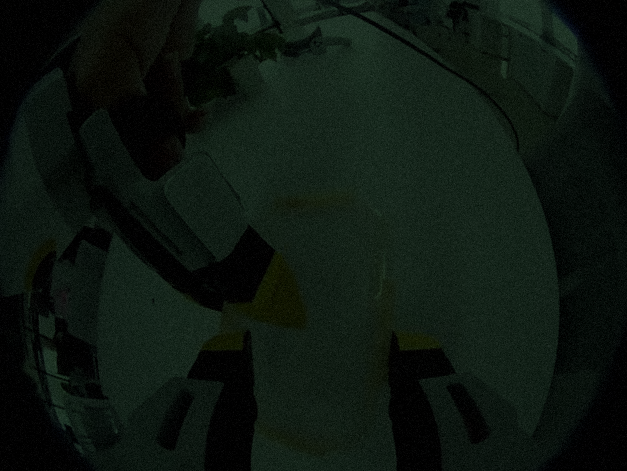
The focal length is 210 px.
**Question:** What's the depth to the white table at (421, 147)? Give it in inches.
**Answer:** About 8.7 inches

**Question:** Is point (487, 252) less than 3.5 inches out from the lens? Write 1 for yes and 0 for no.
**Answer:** 0

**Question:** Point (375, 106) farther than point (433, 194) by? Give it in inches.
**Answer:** About 3.2 inches

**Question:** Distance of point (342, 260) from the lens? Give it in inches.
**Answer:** About 8.0 inches

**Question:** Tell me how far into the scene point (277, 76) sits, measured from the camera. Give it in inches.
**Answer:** About 18.4 inches

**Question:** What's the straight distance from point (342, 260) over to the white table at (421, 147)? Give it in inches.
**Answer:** About 6.8 inches

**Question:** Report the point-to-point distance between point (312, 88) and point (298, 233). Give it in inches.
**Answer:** About 13.2 inches

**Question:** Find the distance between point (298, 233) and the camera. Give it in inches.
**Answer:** About 9.1 inches

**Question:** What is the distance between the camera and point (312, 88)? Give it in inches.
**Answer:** About 14.2 inches

